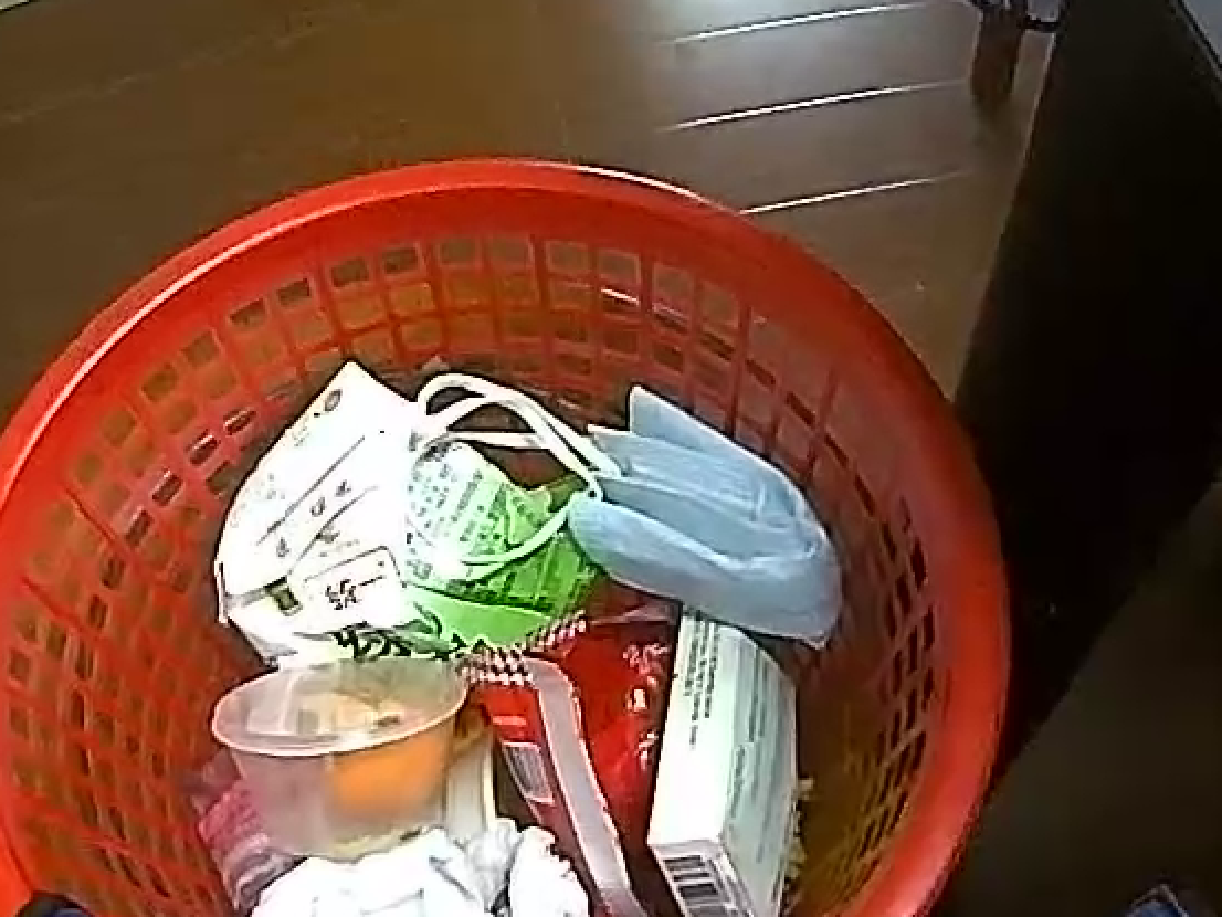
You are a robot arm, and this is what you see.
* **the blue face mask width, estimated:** 3.9 centimetres
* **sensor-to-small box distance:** 27.4 centimetres
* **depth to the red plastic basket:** 28.2 centimetres
